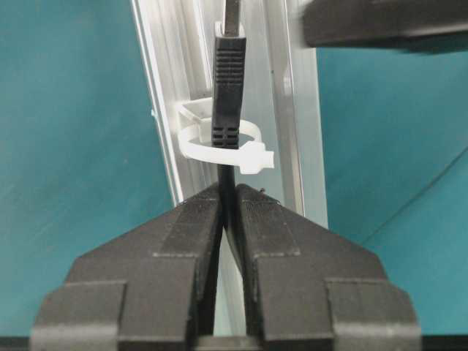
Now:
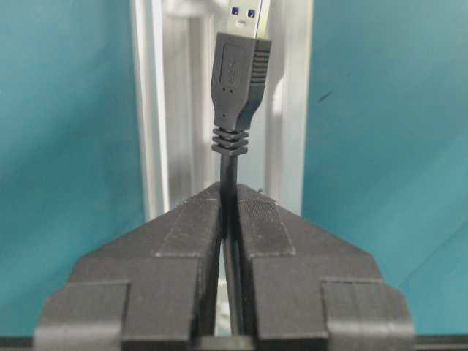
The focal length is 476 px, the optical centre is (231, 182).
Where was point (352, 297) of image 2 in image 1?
on the gripper
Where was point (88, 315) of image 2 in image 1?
on the gripper
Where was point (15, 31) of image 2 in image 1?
out of view
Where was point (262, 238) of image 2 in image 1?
on the gripper
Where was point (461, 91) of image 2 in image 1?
out of view
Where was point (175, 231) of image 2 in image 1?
on the gripper
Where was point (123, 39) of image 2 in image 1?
out of view
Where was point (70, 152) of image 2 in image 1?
out of view
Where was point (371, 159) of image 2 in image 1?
out of view
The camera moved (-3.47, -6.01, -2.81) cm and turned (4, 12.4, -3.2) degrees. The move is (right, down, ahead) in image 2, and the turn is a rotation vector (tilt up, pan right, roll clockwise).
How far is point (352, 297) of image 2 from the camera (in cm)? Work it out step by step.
Match in image 1: it moves with the camera, so can't triangulate
Depth ≈ 8.0 cm
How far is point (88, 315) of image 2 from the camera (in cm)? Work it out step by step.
Match in image 1: it moves with the camera, so can't triangulate
Depth ≈ 7.9 cm
